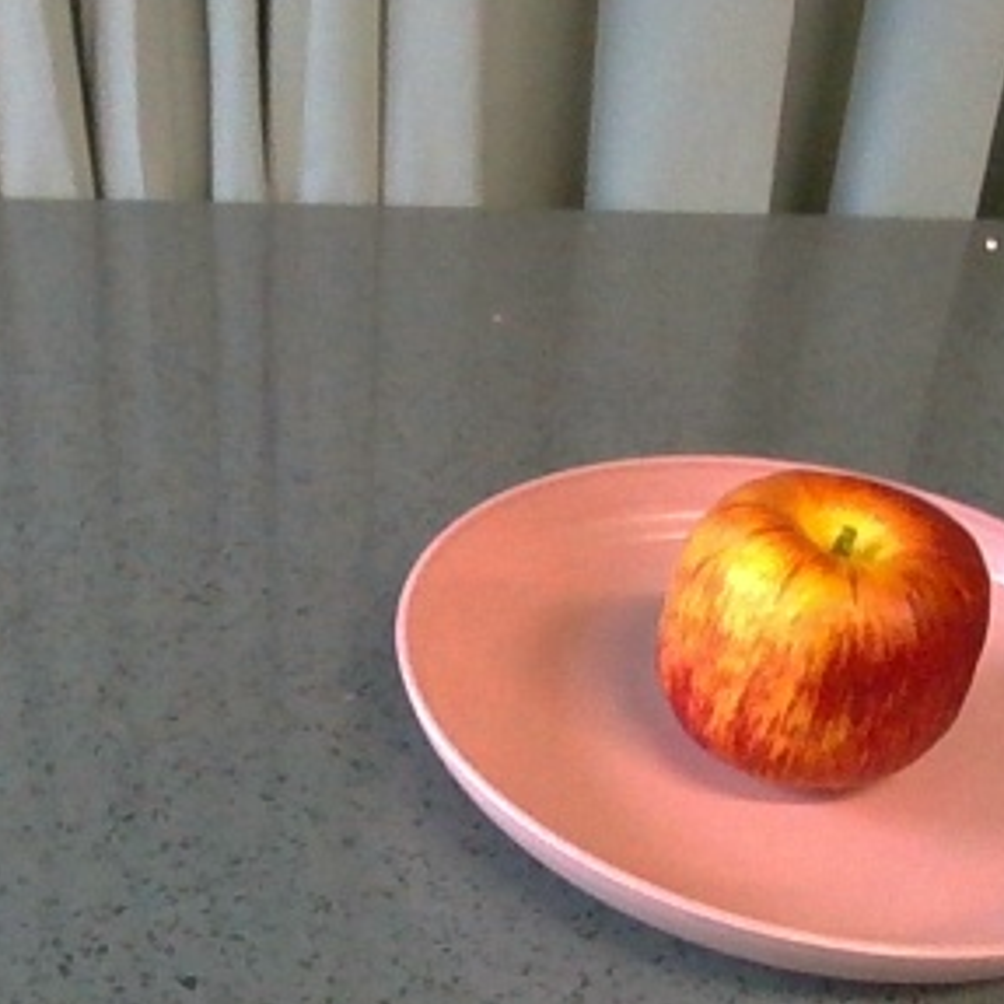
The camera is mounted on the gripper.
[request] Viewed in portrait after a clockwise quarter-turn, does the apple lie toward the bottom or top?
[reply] bottom
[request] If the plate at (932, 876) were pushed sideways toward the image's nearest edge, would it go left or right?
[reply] right
